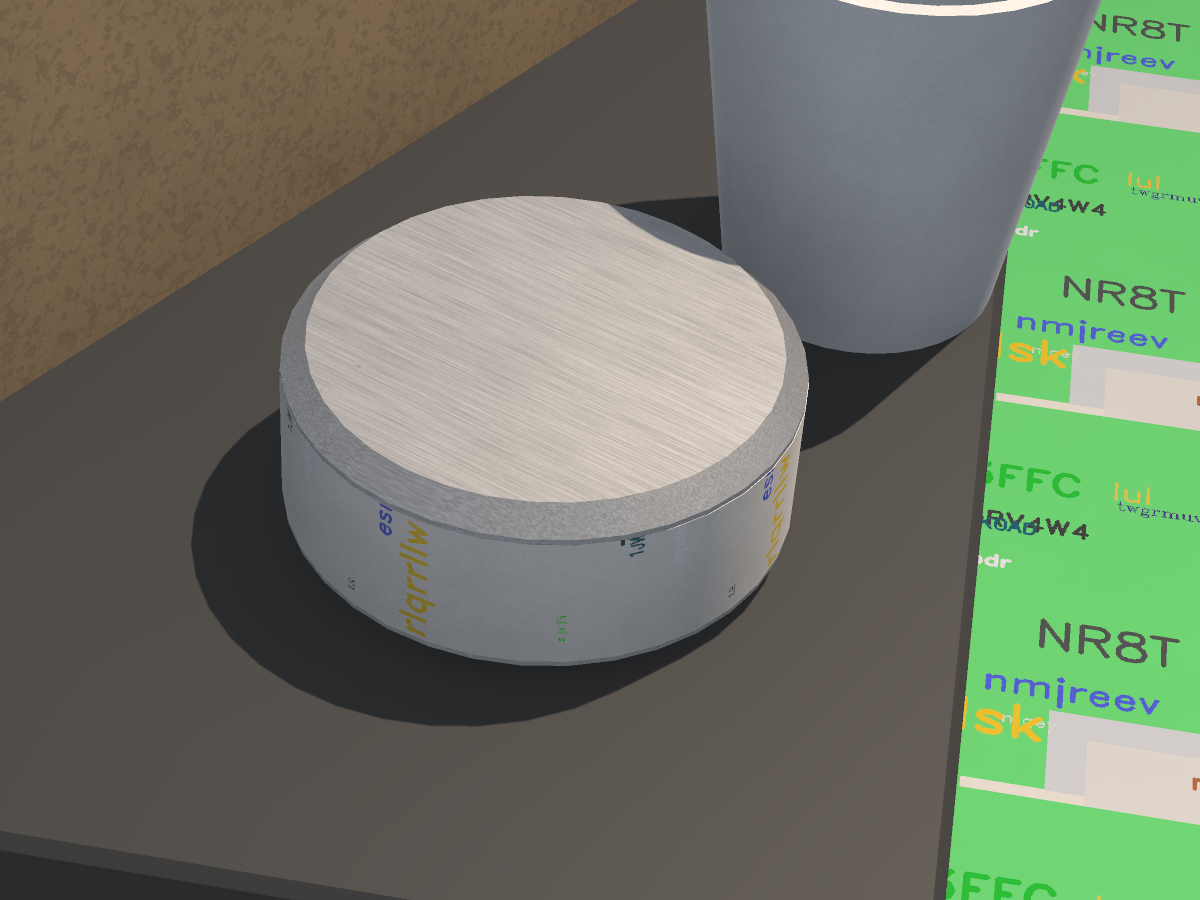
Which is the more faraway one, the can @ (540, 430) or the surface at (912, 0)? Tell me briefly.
The surface at (912, 0) is further.
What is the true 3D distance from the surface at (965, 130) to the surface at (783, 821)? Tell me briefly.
About 123 millimetres.
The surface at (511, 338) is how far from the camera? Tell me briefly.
Approximately 453 millimetres.
